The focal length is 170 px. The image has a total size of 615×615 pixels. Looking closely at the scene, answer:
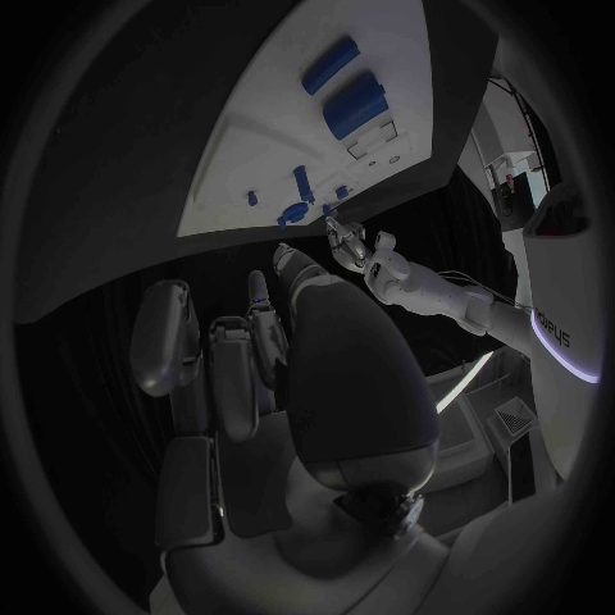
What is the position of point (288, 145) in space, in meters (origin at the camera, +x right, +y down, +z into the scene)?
(-0.016, -0.143, 0.160)

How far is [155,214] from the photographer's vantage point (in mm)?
172

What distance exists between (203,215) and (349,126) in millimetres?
230

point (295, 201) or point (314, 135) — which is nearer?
point (314, 135)

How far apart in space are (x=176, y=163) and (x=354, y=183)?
13.32 inches

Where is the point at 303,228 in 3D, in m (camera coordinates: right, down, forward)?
(-0.001, -0.210, 0.561)

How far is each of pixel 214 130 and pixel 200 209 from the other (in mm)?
122

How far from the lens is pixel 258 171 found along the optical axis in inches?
7.09

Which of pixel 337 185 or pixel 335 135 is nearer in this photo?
pixel 335 135

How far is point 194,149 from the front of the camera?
125 mm

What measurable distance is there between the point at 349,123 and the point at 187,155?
162 millimetres

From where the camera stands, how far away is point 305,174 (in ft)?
0.68

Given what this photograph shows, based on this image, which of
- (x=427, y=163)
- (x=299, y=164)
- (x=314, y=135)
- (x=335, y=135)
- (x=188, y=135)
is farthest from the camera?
(x=427, y=163)

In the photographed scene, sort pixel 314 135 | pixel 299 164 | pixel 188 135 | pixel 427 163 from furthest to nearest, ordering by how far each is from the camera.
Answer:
1. pixel 427 163
2. pixel 299 164
3. pixel 314 135
4. pixel 188 135

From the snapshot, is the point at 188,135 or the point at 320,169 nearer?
the point at 188,135

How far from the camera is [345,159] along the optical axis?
9.20 inches

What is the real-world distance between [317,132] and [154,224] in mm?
245

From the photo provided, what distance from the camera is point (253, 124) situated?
0.403 ft

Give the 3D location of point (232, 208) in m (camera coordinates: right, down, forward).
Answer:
(-0.117, -0.131, 0.255)

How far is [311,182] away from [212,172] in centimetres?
18.7

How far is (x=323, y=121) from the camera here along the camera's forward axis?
0.15m

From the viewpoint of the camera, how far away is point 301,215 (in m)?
0.37

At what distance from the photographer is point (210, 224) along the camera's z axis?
0.27 metres
